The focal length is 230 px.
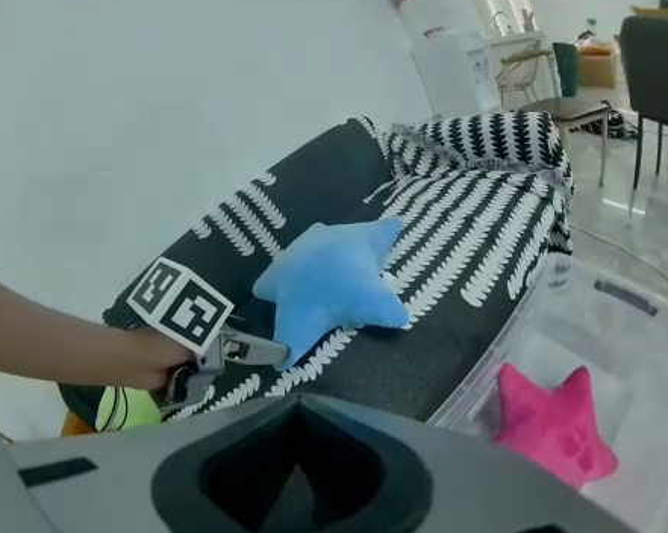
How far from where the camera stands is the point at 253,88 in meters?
0.642

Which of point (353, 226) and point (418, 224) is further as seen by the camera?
point (418, 224)

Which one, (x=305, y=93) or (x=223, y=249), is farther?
(x=305, y=93)

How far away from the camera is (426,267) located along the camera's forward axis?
1.541ft

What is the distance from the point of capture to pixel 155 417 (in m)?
0.401

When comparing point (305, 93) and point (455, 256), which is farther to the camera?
point (305, 93)

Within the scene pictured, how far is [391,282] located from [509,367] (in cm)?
31.7

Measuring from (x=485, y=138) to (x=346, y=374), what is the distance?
2.339 ft

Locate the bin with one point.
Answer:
[647,336]

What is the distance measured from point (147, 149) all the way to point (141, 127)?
0.069 metres

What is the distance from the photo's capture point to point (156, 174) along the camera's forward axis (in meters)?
0.555

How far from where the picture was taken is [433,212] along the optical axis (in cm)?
58.9

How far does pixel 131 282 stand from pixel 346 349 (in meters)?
0.696

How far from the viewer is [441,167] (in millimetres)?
729

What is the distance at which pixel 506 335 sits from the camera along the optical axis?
38.7cm

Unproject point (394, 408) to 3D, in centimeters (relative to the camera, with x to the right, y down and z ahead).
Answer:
(9.8, 21.6, 31.7)

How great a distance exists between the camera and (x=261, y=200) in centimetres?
68.7

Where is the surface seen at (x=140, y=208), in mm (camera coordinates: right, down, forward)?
(-573, -190, 550)
